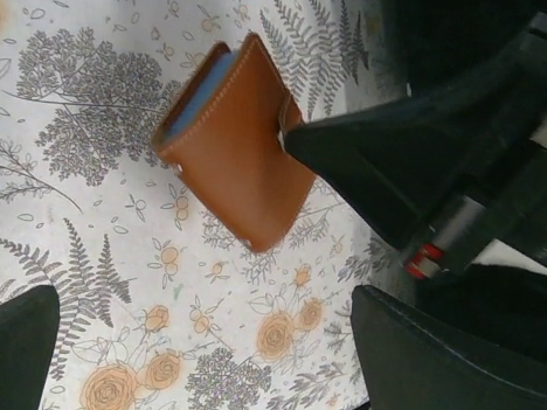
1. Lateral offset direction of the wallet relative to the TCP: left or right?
right
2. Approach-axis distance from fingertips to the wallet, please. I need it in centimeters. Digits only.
11.8
